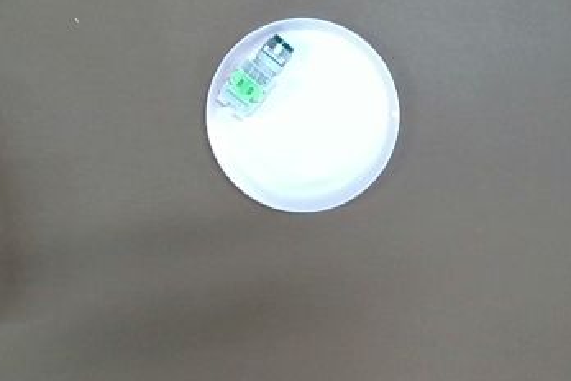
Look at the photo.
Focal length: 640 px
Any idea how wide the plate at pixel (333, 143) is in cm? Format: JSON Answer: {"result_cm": 18.8}
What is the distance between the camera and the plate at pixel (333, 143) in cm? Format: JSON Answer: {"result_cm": 62.1}
